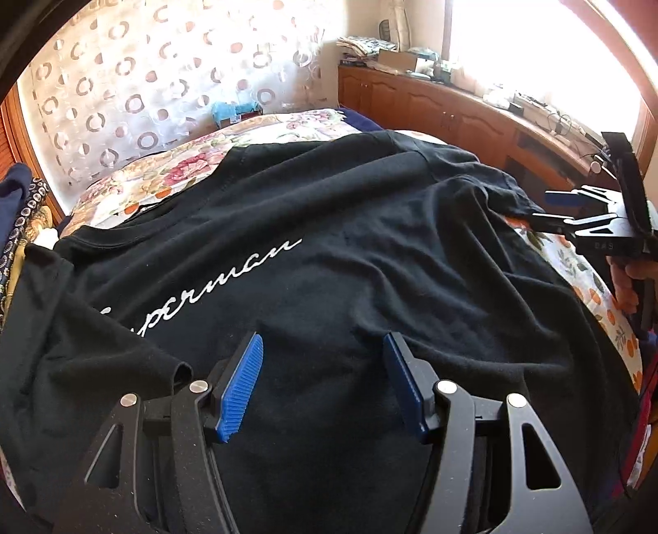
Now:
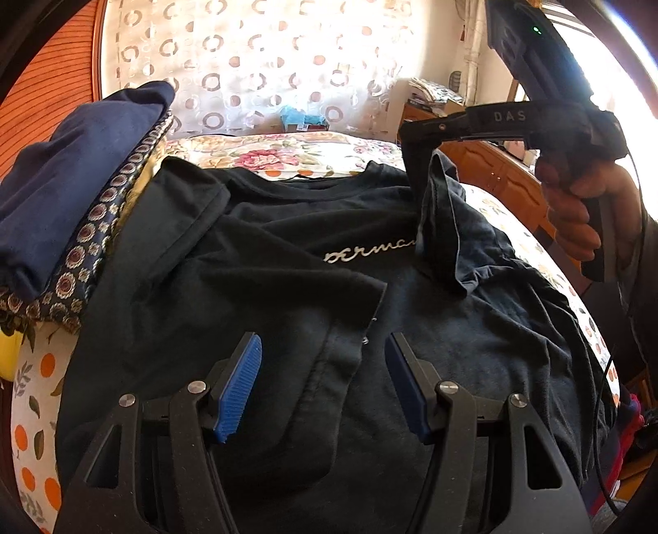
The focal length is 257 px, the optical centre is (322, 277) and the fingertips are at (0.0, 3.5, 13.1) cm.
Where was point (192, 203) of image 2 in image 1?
[39, 294]
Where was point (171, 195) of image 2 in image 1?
[29, 288]
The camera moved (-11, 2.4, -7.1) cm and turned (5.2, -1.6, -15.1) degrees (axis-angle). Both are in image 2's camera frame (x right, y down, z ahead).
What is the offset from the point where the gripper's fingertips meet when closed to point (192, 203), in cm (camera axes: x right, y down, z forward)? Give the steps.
In image 1: (39, 294)
Lens distortion: too large to triangulate
Depth by eye ≈ 17.9 cm
Right of the camera ≈ -10.4 cm
Down from the camera ≈ -5.9 cm
From the fingertips = (right, down, depth) − fingertips = (-10.4, -5.9, 17.9) − (0.0, 3.5, 13.1) = (-10.4, -9.4, 4.8) cm
Would closing now pinch that exact spot? no
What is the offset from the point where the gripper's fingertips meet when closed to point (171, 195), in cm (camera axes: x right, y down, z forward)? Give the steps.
In image 1: (29, 288)
Lens distortion: too large to triangulate
Depth by eye ≈ 17.9 cm
Right of the camera ≈ -12.6 cm
Down from the camera ≈ -6.9 cm
From the fingertips = (right, down, depth) − fingertips = (-12.6, -6.9, 17.9) − (0.0, 3.5, 13.1) = (-12.6, -10.4, 4.8) cm
Would closing now pinch that exact spot? no
